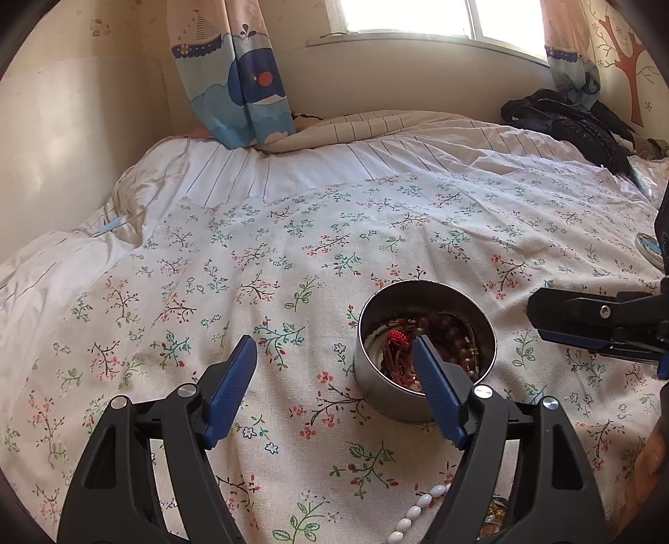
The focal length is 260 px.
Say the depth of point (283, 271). 29.0cm
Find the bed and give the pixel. (292, 258)
